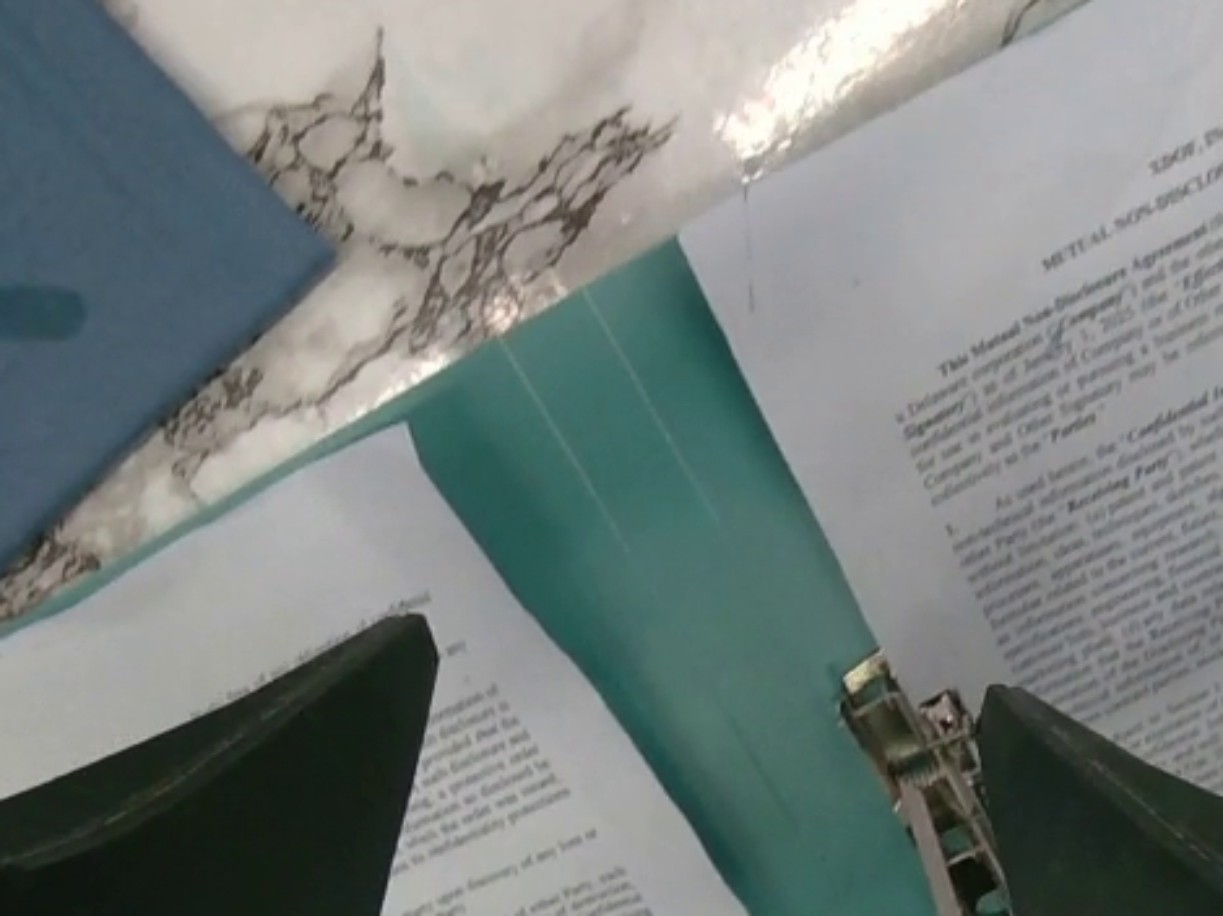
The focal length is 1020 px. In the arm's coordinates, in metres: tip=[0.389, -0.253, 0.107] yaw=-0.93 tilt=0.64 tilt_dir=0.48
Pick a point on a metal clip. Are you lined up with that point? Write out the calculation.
Metal clip: at (919, 748)
Spot straight below the gripper: (667, 571)
Error right in the image: about 0.060 m
Error up in the image: about -0.046 m
Image right, in the arm's axes = (cos(yaw), sin(yaw)) = (cos(-0.93), sin(-0.93)) = (0.598, -0.802)
Image up, in the arm's axes = (-sin(yaw), cos(yaw)) = (0.802, 0.598)
Move = error right * image right + error up * image up = 0.060 * (0.598, -0.802) + (-0.046) * (0.802, 0.598) = (-0.001, -0.076) m
Goal = tip + move = (0.389, -0.253) + (-0.001, -0.076) = (0.388, -0.329) m
Distance to move = sqrt((-0.001)^2 + (-0.076)^2) = 0.076 m
Lined up (within 0.02 m)? 0.076 >= 0.02, so no
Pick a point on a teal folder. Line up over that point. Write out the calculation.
Teal folder: at (602, 448)
Spot straight below the gripper: (667, 571)
Error right in the image: about -0.013 m
Error up in the image: about 0.029 m
Image right, in the arm's axes = (cos(yaw), sin(yaw)) = (cos(-0.93), sin(-0.93)) = (0.598, -0.802)
Image up, in the arm's axes = (-sin(yaw), cos(yaw)) = (0.802, 0.598)
Move = error right * image right + error up * image up = -0.013 * (0.598, -0.802) + 0.029 * (0.802, 0.598) = (0.015, 0.028) m
Goal = tip + move = (0.389, -0.253) + (0.015, 0.028) = (0.404, -0.225) m
Distance to move = sqrt(0.015^2 + 0.028^2) = 0.032 m
Lined up to begin with (within 0.02 m)? 0.032 >= 0.02, so no
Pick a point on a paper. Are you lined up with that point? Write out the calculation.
Paper: at (1143, 347)
Spot straight below the gripper: (667, 571)
Error right in the image: about 0.108 m
Error up in the image: about 0.049 m
Image right, in the arm's axes = (cos(yaw), sin(yaw)) = (cos(-0.93), sin(-0.93)) = (0.598, -0.802)
Image up, in the arm's axes = (-sin(yaw), cos(yaw)) = (0.802, 0.598)
Move = error right * image right + error up * image up = 0.108 * (0.598, -0.802) + 0.049 * (0.802, 0.598) = (0.104, -0.057) m
Goal = tip + move = (0.389, -0.253) + (0.104, -0.057) = (0.493, -0.310) m
Distance to move = sqrt(0.104^2 + (-0.057)^2) = 0.119 m
Lined up (within 0.02 m)? 0.119 >= 0.02, so no
